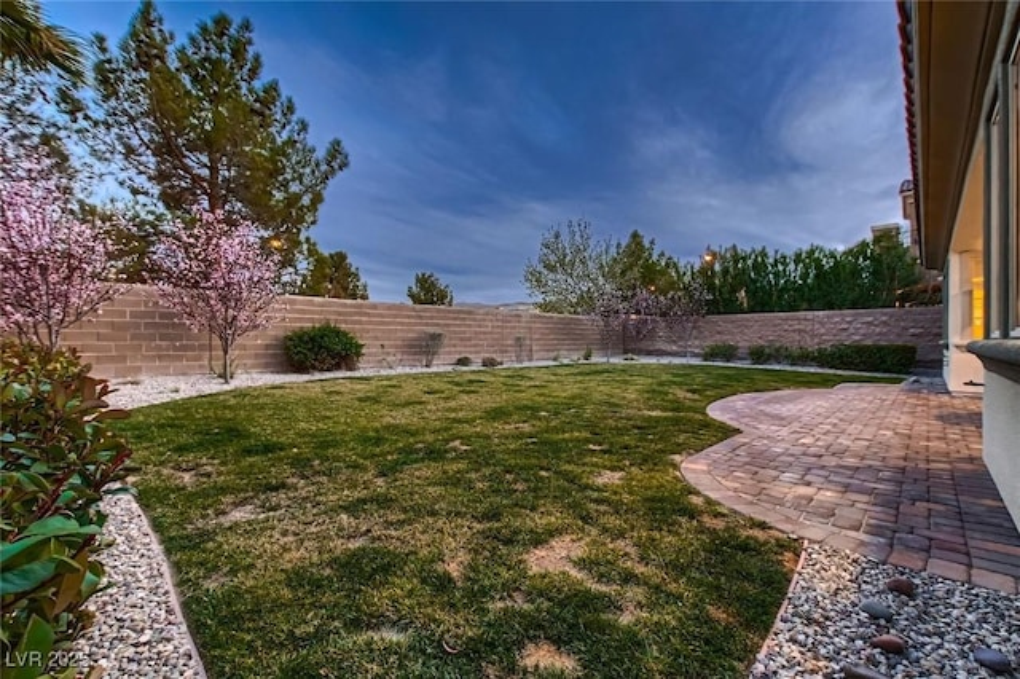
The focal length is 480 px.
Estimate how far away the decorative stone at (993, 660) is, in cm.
154.7
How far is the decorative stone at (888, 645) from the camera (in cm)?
163.0
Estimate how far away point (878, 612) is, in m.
1.837
